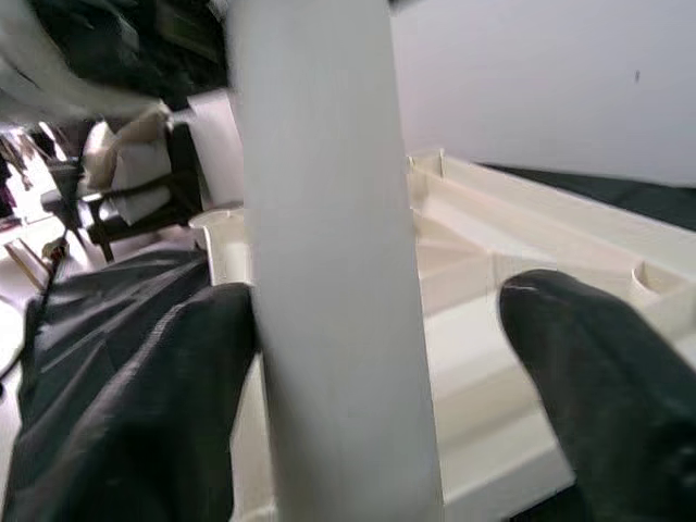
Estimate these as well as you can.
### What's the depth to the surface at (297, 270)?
8.6cm

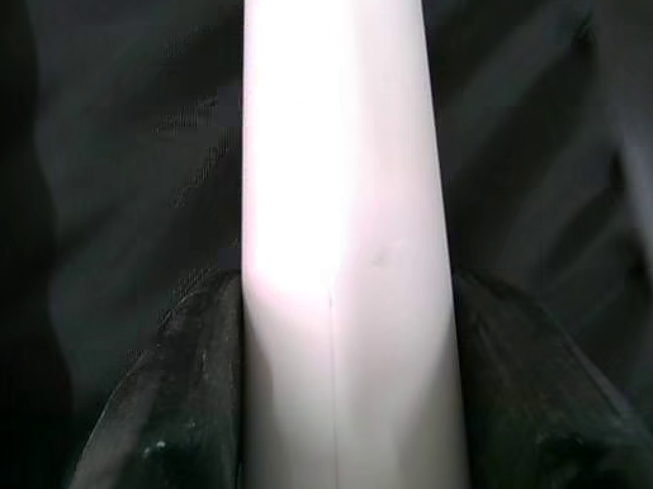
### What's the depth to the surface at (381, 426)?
6.9cm

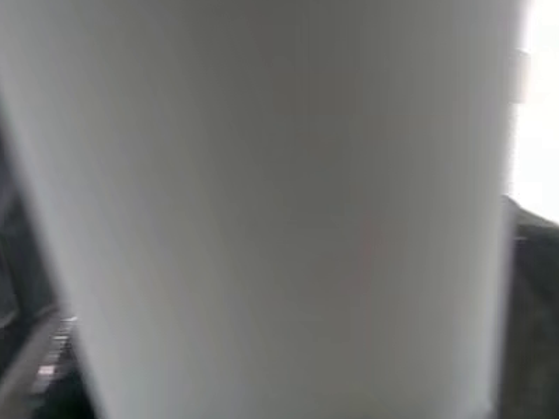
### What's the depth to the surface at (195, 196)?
6.0cm

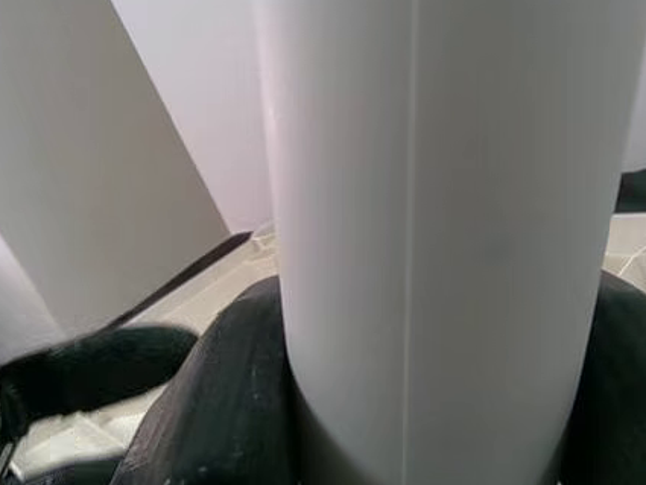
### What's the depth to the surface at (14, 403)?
22.2cm

